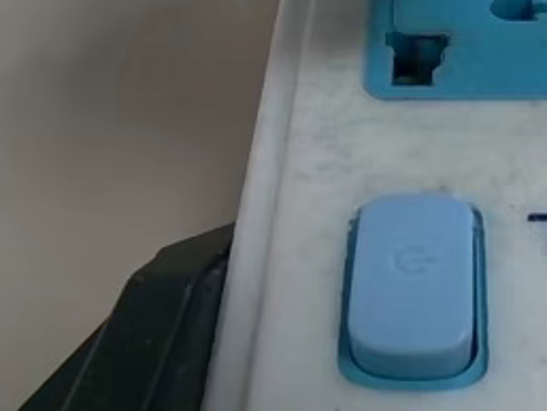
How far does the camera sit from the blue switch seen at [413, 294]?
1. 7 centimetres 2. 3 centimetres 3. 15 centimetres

1.

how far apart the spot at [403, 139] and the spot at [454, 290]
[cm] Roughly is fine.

2 centimetres

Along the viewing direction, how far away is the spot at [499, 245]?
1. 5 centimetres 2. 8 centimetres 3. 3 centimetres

2.

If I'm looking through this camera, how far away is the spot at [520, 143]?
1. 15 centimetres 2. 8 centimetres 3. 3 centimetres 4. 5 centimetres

2.

